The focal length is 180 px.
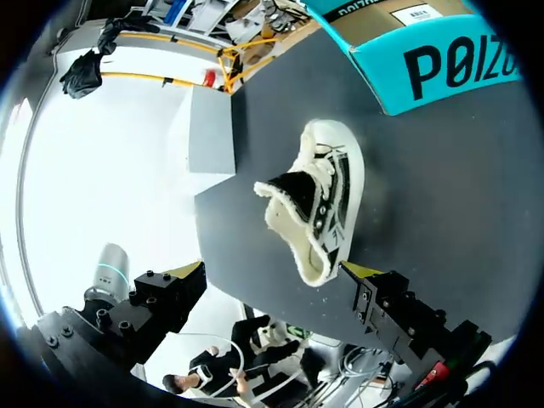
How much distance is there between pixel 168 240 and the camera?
52.90 inches

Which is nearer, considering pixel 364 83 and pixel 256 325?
pixel 364 83

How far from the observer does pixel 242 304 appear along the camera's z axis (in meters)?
1.71

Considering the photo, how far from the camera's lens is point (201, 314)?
1388 millimetres

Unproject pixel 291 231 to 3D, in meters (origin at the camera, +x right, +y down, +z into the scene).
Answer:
(0.029, 0.044, 0.268)

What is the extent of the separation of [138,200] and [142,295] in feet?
5.09

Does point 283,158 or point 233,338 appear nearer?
point 283,158

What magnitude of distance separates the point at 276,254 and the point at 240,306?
170.4cm

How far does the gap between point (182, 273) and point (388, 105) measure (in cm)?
27.6

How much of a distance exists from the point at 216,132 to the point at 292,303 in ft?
1.61

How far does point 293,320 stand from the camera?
14.28 inches

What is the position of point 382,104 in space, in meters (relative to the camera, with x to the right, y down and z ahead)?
(0.142, -0.128, 0.177)

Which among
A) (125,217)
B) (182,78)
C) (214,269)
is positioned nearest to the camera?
(214,269)

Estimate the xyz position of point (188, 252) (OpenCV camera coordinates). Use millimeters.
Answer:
(-762, 447, 1453)

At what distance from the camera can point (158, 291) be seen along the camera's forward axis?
6.4 centimetres

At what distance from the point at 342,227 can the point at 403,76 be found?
207 mm

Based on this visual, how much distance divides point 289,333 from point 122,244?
5.551 ft

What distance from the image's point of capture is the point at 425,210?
0.18m

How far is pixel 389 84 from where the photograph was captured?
0.433 ft

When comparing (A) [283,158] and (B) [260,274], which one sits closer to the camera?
(A) [283,158]

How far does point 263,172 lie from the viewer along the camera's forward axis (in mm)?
414

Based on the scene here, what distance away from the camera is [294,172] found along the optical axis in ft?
0.74

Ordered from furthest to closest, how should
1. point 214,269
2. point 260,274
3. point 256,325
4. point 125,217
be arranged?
1. point 256,325
2. point 125,217
3. point 214,269
4. point 260,274
